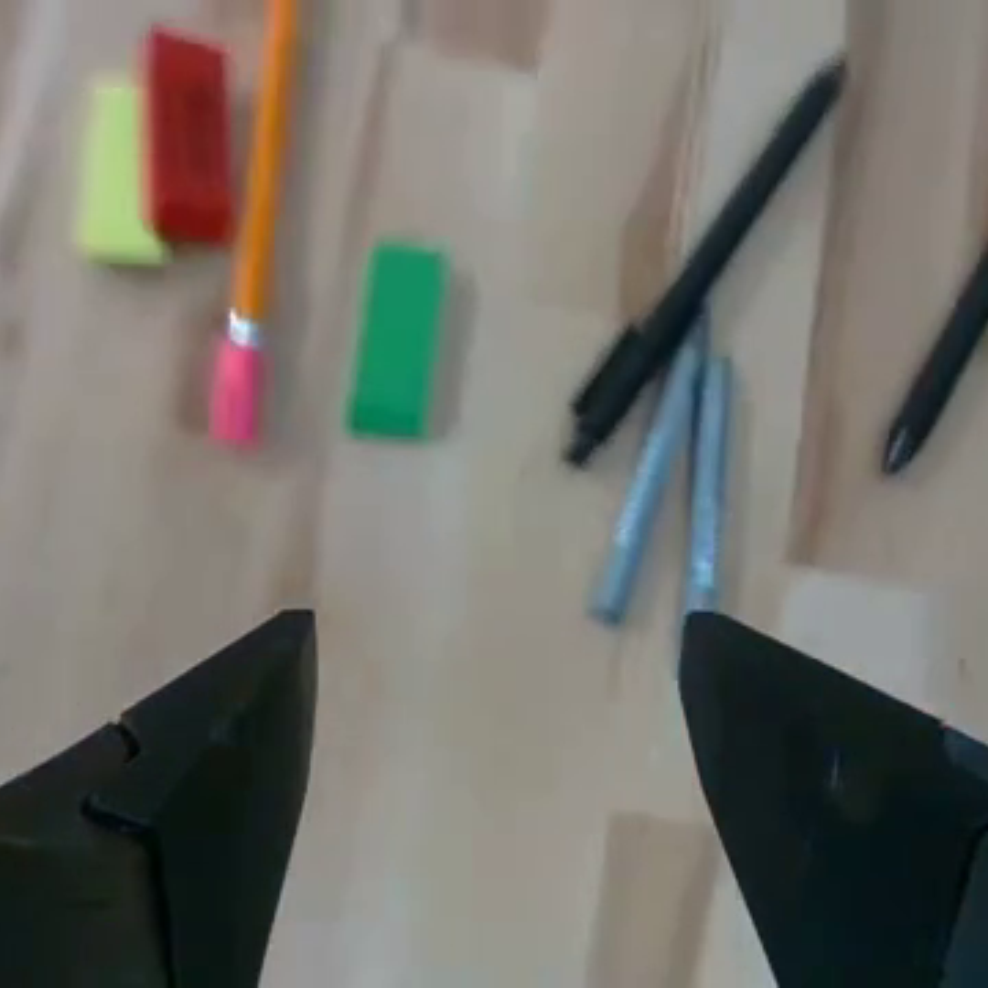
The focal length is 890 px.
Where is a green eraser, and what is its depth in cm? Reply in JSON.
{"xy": [407, 270], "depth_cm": 22.7}
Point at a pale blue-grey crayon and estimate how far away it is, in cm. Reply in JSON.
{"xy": [668, 434], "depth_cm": 23.1}
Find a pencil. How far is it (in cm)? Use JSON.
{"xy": [237, 413], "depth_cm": 21.3}
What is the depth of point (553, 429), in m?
0.232
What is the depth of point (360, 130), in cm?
23.5
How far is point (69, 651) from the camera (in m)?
0.209
